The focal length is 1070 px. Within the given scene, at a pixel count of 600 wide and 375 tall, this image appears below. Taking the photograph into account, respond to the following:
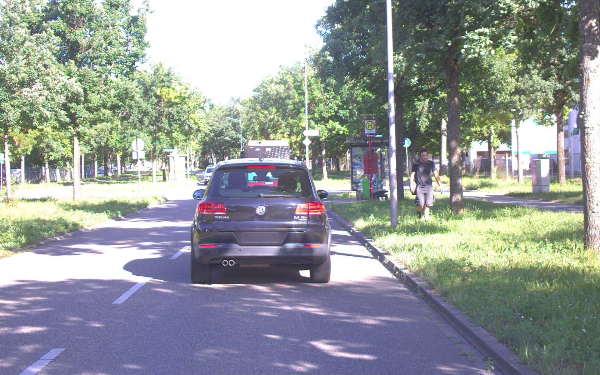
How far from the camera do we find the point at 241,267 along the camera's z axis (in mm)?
13297

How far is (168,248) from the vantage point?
2076 centimetres

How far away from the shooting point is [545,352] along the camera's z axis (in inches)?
313

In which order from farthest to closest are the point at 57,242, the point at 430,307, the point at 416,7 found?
the point at 416,7 → the point at 57,242 → the point at 430,307

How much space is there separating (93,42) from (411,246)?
2752 centimetres

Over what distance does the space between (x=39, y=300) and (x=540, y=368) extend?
23.6ft

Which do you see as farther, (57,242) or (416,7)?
(416,7)

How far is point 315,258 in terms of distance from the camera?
13.1 meters

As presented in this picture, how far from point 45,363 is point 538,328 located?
4.03 m

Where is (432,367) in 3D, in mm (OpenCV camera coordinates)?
(1059, 1430, 8412)

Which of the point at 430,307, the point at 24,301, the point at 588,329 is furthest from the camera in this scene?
the point at 24,301

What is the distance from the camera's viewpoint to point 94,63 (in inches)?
1730

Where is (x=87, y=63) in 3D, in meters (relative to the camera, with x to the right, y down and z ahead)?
(-8.71, -4.92, 44.23)

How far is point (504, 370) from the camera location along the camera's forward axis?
8187 millimetres

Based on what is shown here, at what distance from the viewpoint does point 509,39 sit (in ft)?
78.5

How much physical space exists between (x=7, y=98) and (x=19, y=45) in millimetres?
1720

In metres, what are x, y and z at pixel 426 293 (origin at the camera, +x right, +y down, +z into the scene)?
(1.57, 1.33, 13.13)

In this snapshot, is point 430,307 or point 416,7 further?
point 416,7

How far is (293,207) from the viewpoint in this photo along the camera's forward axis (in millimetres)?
13286

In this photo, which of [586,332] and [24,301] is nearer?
[586,332]

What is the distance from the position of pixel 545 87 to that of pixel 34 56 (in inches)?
824

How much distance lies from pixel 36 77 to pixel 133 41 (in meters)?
13.8

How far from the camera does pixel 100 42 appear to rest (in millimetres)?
43113
